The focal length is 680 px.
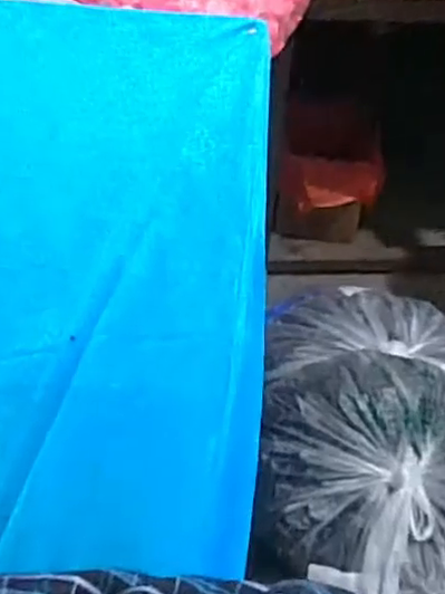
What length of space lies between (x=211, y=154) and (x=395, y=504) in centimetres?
42.1

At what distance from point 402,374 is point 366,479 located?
4.69 inches

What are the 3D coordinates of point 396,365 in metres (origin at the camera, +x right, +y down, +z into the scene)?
(0.195, 0.076, 0.760)

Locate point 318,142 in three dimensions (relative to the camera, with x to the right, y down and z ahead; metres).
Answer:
(0.190, -0.306, 1.320)

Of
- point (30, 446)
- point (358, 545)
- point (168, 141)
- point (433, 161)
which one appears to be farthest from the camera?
point (433, 161)

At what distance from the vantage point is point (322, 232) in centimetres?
139.0

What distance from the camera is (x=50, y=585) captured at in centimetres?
28.0

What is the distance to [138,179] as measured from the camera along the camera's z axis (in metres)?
0.47

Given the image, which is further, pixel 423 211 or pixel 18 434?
pixel 423 211

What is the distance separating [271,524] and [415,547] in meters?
0.15

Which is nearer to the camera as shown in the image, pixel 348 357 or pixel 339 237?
pixel 348 357

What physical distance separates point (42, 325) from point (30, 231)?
3.21 inches

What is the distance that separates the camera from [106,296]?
16.24 inches

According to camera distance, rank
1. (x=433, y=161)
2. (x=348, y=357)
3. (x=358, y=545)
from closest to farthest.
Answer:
(x=358, y=545)
(x=348, y=357)
(x=433, y=161)

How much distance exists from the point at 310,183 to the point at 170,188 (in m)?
0.92

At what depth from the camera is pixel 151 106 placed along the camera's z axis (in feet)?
1.70

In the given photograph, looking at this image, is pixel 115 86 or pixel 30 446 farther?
pixel 115 86

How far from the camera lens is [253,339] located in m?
0.50

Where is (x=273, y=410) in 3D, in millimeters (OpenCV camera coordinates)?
(58, 125, 772)

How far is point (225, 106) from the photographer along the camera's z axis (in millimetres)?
514

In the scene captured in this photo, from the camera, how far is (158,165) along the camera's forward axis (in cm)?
47.3

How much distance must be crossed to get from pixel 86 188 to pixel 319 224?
956mm

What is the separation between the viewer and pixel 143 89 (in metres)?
0.53
